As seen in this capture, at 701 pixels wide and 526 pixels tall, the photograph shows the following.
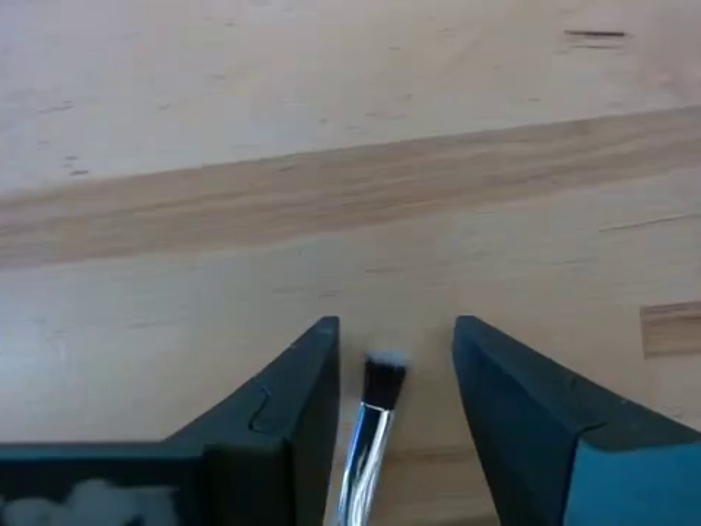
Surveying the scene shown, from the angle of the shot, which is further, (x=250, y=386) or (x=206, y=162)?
(x=206, y=162)

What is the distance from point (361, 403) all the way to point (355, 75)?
7.8 centimetres

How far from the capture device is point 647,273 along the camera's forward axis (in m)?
0.109

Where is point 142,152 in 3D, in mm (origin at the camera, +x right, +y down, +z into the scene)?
(-51, -27, 117)

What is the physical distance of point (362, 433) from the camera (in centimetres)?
11.4

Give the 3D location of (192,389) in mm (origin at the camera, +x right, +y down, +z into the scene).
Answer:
(-40, 32, 120)

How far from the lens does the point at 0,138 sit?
120 mm

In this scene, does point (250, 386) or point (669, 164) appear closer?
point (250, 386)

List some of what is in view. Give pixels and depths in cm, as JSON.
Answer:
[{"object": "table", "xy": [338, 176], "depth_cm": 11.4}, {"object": "makeup brush", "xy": [373, 417], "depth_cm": 11.4}]

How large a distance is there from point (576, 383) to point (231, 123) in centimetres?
9.3

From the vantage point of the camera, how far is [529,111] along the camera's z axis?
10.9 cm

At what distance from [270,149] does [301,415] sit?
0.071 metres

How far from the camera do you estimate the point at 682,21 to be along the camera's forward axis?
105mm

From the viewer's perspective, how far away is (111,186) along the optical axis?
0.389 feet

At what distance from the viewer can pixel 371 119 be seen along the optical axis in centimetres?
11.2

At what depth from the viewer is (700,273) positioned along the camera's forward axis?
10.8 centimetres

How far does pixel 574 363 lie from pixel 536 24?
8.0 centimetres
